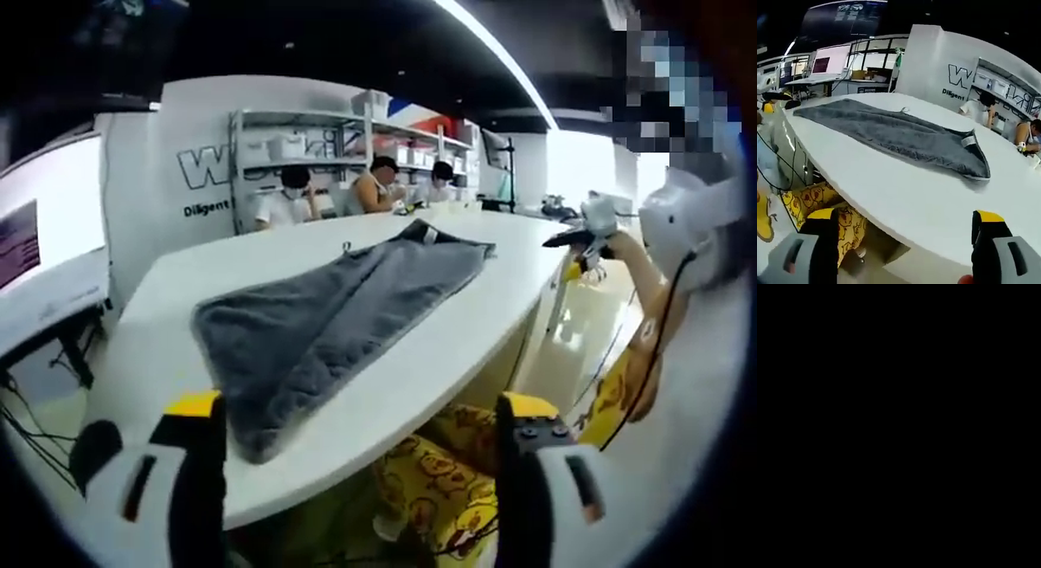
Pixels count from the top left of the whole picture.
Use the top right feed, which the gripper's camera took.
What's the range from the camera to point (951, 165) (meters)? The depth is 0.270 meters.
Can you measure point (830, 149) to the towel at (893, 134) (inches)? 7.1 inches
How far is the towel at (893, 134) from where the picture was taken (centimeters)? About 35.6 centimeters.
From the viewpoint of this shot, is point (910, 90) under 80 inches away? Nope.
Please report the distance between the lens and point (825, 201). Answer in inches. I'd say 16.3 inches.
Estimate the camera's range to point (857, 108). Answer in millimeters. Depth: 520 millimeters.
